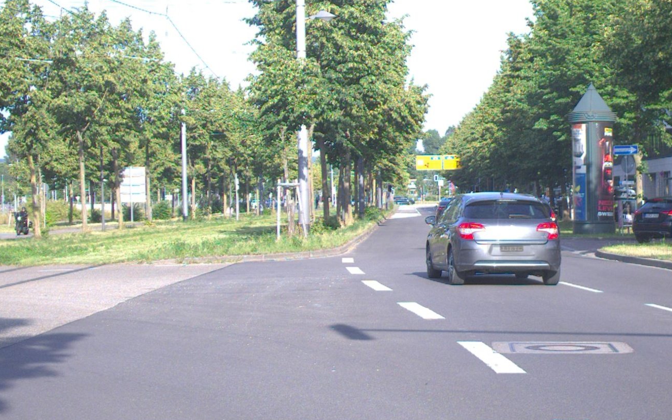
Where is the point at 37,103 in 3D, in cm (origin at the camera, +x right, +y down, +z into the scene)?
(-1168, -414, 6965)

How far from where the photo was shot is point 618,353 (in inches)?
653

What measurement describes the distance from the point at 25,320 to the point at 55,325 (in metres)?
0.85

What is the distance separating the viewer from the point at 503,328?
19230 millimetres

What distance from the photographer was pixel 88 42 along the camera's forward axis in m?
69.4

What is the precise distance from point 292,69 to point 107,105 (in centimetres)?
3238

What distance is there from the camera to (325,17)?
56734 mm

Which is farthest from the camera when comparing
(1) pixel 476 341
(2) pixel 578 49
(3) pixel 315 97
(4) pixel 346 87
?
(2) pixel 578 49

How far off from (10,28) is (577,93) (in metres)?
22.8

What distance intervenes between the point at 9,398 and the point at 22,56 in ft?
151

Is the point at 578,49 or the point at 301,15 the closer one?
the point at 301,15

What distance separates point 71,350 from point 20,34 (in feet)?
137

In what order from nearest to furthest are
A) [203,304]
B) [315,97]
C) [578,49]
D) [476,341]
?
[476,341], [203,304], [315,97], [578,49]

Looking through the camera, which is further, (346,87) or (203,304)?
(346,87)

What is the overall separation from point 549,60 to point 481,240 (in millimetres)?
52251

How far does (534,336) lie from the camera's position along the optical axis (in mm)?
18354

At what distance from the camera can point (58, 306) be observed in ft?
75.2

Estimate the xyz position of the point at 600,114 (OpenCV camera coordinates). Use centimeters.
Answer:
(935, -337, 6224)

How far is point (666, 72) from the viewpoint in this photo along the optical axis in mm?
47319

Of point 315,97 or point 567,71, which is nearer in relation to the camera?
point 315,97

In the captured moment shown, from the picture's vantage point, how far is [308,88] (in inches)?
1886

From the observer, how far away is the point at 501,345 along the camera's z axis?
17.5 metres

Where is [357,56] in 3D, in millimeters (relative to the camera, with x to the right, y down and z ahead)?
(698, -4919, 57105)
